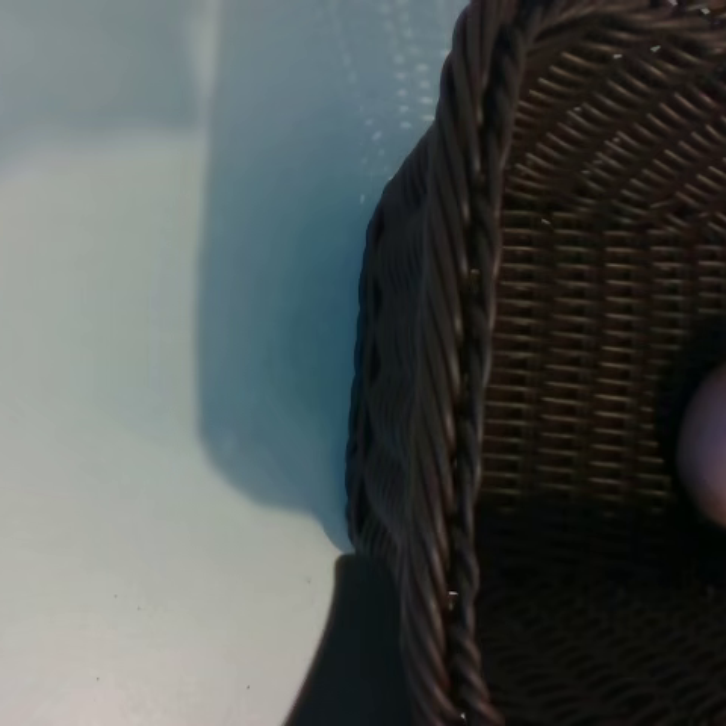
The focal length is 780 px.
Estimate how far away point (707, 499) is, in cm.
30.1
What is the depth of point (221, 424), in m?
0.267
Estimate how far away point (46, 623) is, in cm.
24.5
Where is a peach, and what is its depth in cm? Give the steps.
Position in the image: (717, 445)
Opposite edges: (711, 372), (711, 521)
Size in pixels = 521 - 372 = 149 px
Physical size ≈ 5.7 cm
Distance = focal length * physical size / size in pixels = 780 * 5.7 / 149 = 29.8 cm
